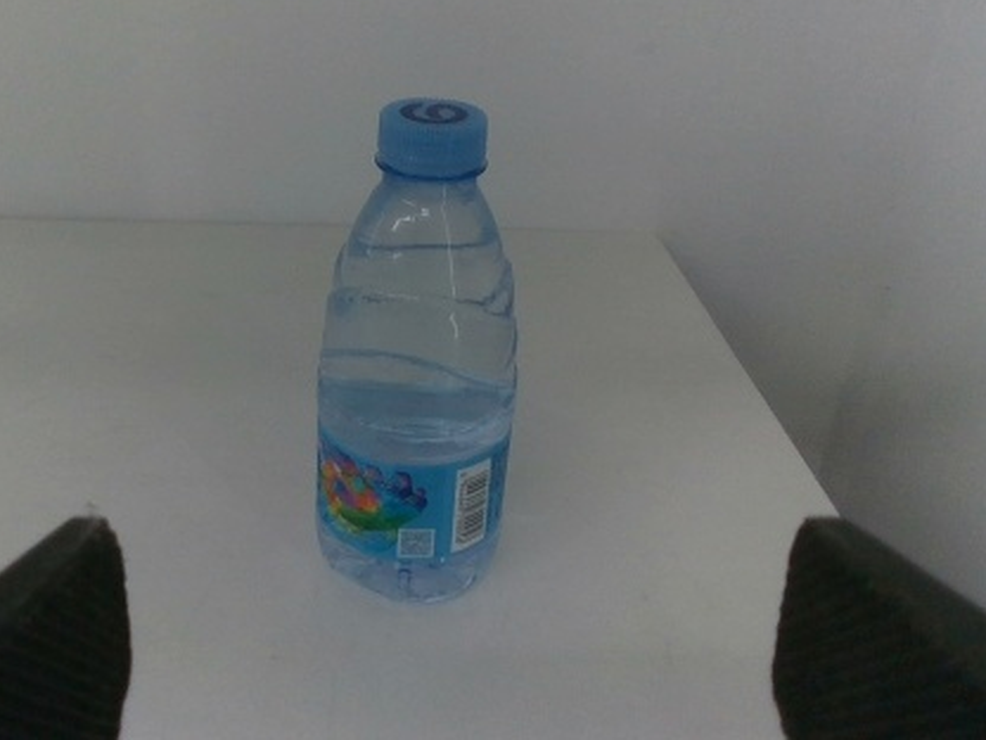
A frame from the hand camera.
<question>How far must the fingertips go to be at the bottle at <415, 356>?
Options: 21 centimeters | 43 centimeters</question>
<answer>21 centimeters</answer>
